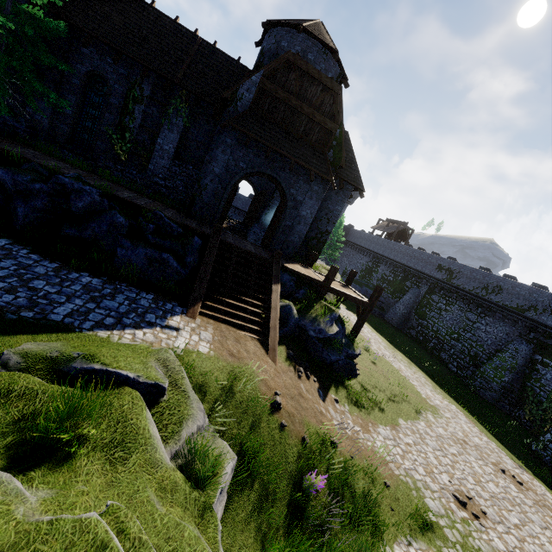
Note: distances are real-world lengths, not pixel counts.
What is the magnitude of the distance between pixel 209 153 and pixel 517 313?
28.5 m

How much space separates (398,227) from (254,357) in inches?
1668

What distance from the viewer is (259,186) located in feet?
83.6

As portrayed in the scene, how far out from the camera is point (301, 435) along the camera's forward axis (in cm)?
790

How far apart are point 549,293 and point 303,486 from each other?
89.9 feet

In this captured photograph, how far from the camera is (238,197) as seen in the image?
51.2m

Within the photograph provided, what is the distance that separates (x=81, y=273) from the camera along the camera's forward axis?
8359 mm

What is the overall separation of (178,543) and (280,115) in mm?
15289

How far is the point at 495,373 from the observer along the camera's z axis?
916 inches

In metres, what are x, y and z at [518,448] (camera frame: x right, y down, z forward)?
(15.11, 10.71, 17.17)

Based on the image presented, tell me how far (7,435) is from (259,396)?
530 cm

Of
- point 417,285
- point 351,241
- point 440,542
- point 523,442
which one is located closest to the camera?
point 440,542

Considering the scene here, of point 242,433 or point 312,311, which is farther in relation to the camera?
point 312,311

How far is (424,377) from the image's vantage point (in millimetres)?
20969

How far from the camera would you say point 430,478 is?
1005cm

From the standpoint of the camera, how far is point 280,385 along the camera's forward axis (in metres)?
8.69

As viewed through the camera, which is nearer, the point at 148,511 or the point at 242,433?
the point at 148,511

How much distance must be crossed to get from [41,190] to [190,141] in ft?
28.6

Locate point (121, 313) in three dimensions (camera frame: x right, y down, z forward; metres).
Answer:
(-4.14, 1.00, 7.38)

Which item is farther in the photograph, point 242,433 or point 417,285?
point 417,285

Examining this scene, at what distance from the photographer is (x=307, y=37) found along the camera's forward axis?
51.4ft

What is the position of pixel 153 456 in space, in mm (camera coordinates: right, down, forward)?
(-1793, 2637, 4027)

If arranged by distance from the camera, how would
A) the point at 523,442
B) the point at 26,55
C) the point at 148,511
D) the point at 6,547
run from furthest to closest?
the point at 523,442, the point at 26,55, the point at 148,511, the point at 6,547
